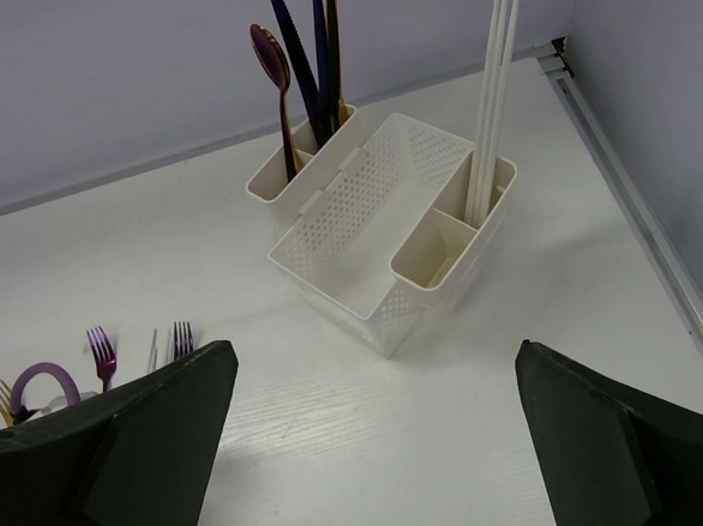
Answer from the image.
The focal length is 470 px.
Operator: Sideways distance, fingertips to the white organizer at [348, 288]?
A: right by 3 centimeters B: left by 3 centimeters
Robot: B: left by 3 centimeters
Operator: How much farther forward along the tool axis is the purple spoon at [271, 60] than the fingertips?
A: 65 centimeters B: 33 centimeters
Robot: B: 33 centimeters
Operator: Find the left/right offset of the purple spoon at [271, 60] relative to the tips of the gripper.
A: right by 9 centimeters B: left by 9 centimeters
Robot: B: left by 9 centimeters
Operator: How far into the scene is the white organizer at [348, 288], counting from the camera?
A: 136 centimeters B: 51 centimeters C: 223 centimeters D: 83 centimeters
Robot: B: 51 centimeters
